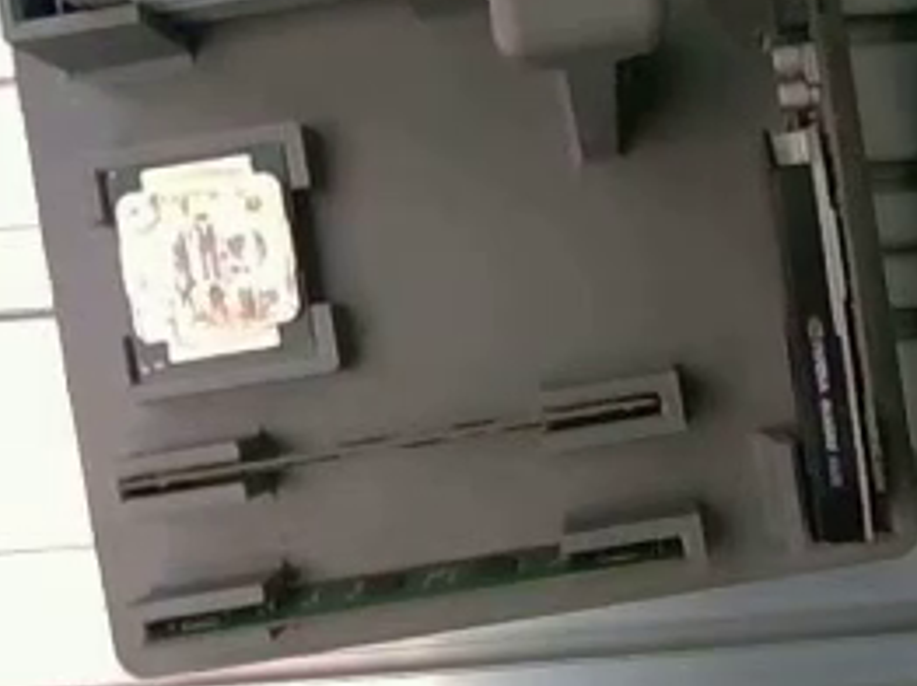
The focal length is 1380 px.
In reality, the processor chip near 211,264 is 4 cm wide.
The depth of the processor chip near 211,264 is 35 cm.
